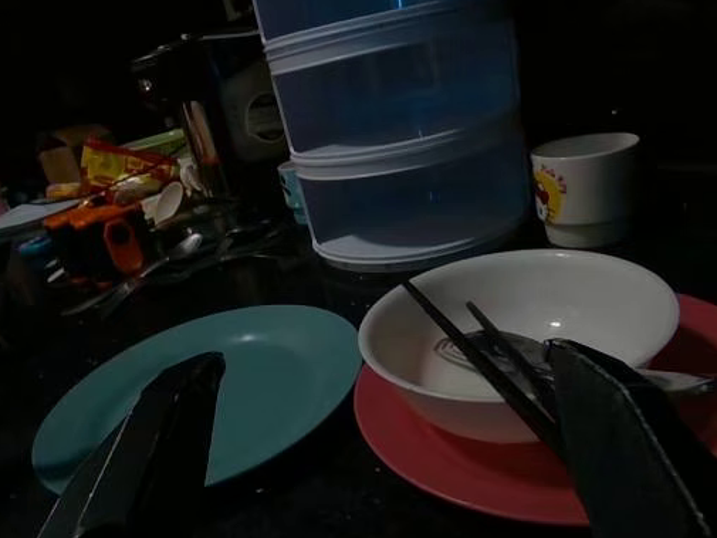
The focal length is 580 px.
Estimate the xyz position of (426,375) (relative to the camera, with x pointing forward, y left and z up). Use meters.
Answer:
(0.325, -0.038, -0.060)

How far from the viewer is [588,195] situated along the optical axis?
46.7 centimetres

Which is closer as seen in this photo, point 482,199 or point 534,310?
point 534,310

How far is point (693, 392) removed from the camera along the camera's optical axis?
0.224m

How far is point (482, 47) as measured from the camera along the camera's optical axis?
496mm

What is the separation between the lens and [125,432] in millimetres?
78

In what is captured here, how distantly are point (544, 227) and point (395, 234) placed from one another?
14.0 centimetres

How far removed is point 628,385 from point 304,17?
0.560 metres

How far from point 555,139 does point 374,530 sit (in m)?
0.439

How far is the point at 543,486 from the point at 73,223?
0.626 m

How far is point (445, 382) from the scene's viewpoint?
321 mm

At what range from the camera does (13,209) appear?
1.323 m

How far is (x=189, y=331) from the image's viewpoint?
0.467m

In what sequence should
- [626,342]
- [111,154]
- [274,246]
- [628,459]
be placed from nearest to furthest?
1. [628,459]
2. [626,342]
3. [274,246]
4. [111,154]

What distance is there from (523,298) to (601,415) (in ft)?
0.887

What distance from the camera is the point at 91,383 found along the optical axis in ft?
1.351

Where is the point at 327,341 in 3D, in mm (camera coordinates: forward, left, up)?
(401, 22, -50)

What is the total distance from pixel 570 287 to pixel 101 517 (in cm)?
31.2

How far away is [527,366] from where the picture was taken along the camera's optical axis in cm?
23.7

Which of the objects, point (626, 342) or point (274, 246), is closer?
point (626, 342)

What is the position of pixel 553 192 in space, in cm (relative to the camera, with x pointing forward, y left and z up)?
(48.5, -16.2, 6.4)

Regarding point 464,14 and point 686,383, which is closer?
point 686,383

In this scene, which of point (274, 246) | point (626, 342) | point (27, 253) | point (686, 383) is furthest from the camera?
point (27, 253)
